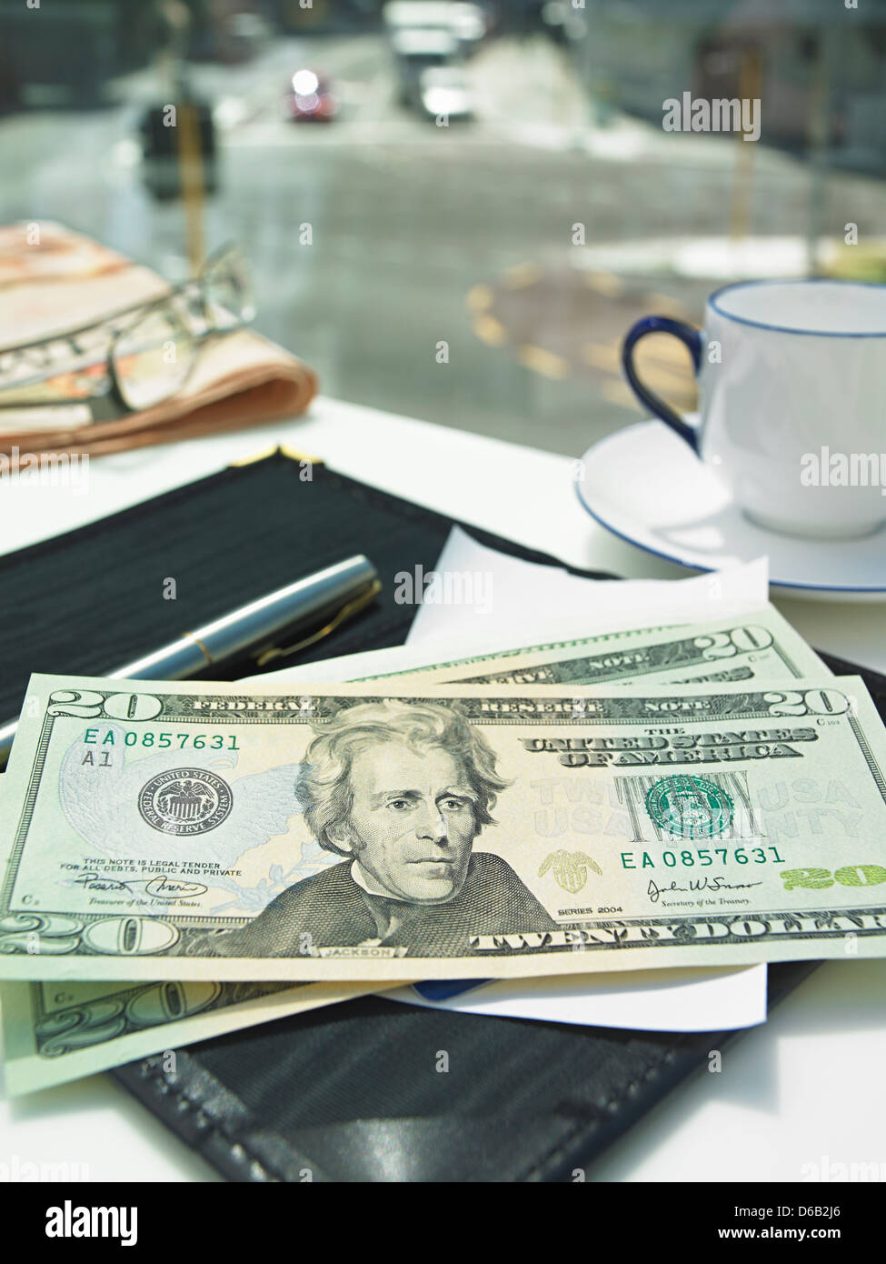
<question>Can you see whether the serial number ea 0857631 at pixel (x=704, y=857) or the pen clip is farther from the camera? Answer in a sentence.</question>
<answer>Comparing the serial number ea 0857631 at pixel (x=704, y=857) with the pen clip, the object at greater depth is the pen clip.</answer>
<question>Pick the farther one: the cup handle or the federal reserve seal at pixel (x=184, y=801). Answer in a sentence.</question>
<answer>For the cup handle versus the federal reserve seal at pixel (x=184, y=801), the deeper object is the cup handle.</answer>
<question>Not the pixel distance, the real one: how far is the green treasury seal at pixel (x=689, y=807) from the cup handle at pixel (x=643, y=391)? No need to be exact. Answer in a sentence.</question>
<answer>The real-world distance between the green treasury seal at pixel (x=689, y=807) and the cup handle at pixel (x=643, y=391) is approximately 18 cm.</answer>
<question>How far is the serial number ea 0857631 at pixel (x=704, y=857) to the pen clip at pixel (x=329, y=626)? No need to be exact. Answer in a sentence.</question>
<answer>The estimated distance from the pen clip at pixel (x=329, y=626) to the serial number ea 0857631 at pixel (x=704, y=857) is 12 cm.</answer>
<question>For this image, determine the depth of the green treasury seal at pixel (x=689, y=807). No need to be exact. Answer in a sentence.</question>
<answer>In this image, the depth of the green treasury seal at pixel (x=689, y=807) is roughly 31 cm.</answer>
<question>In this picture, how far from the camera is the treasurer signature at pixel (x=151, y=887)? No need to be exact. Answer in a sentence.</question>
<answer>The treasurer signature at pixel (x=151, y=887) lies at roughly 29 cm from the camera.</answer>
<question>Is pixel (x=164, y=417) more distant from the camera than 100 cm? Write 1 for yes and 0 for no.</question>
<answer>0</answer>
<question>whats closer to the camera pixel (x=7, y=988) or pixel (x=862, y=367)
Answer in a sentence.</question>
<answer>Measured from the camera, the closer of pixel (x=7, y=988) and pixel (x=862, y=367) is pixel (x=7, y=988).</answer>
